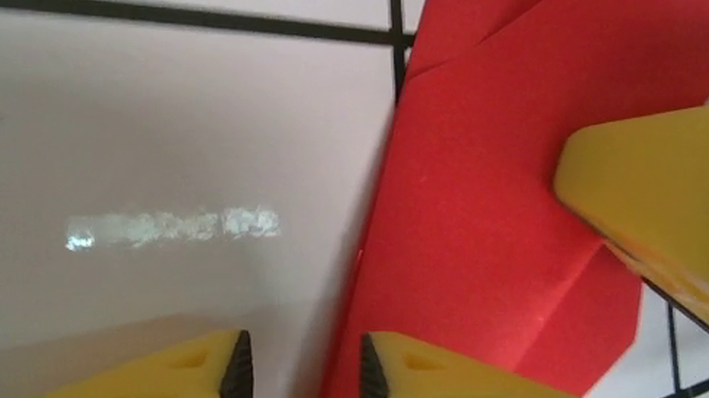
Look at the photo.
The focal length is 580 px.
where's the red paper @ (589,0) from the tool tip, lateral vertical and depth 6.4 centimeters right, then 4.5 centimeters up, then 6.3 centimeters forward.
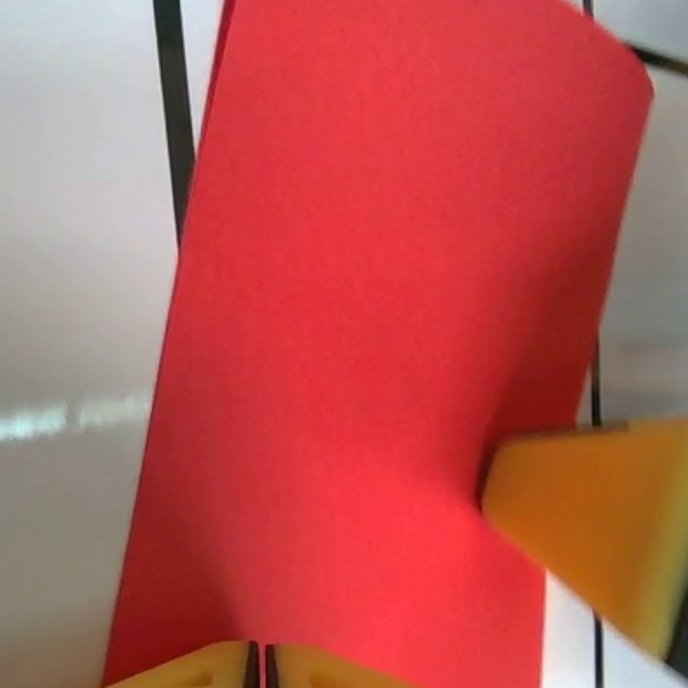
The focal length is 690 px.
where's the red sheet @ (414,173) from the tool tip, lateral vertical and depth 2.5 centimeters right, then 5.9 centimeters up, then 5.0 centimeters forward.
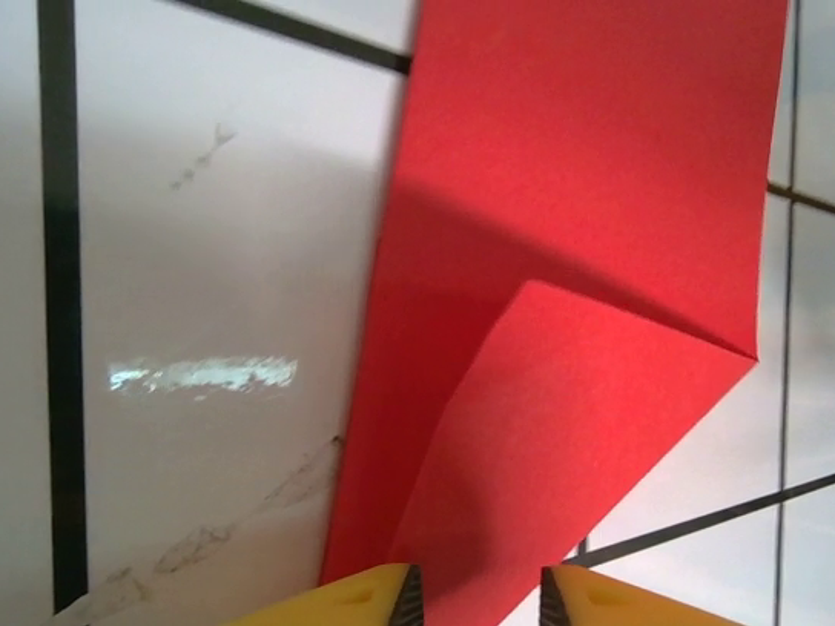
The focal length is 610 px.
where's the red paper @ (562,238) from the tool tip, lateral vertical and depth 1.7 centimeters right, then 4.1 centimeters up, then 5.8 centimeters forward.
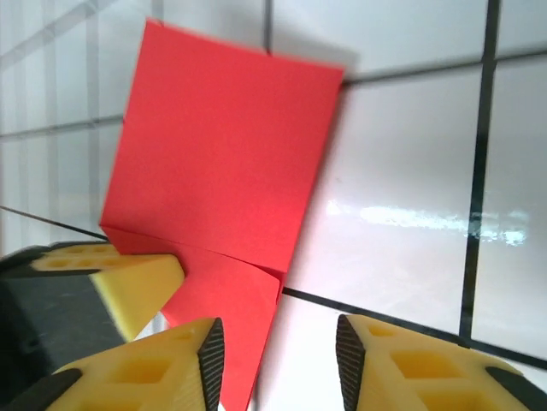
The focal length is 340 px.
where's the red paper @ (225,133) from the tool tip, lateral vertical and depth 2.5 centimeters left, then 3.4 centimeters up, then 8.7 centimeters forward.
